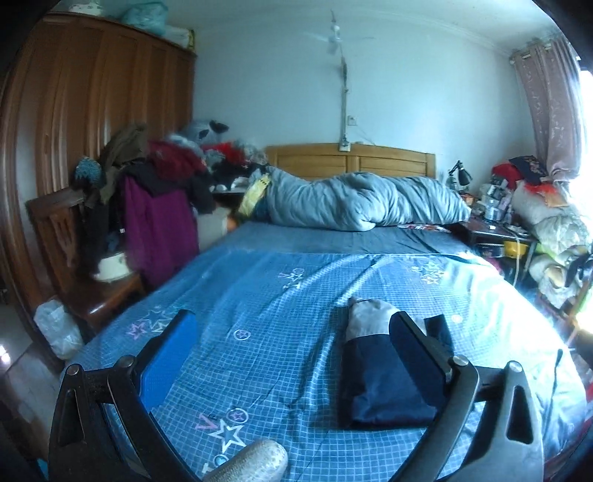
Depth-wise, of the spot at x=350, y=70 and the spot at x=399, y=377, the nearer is the spot at x=399, y=377.
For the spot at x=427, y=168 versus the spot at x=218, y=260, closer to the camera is the spot at x=218, y=260.
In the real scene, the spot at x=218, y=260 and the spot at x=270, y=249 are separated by 24.3 centimeters, point to point.
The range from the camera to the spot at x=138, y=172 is 82.4 centimeters.
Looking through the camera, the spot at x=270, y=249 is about 104.4 centimeters away.
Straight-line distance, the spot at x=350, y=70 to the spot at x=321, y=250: 154.0 centimeters.
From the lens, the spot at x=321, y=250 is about 102.5 centimeters away.
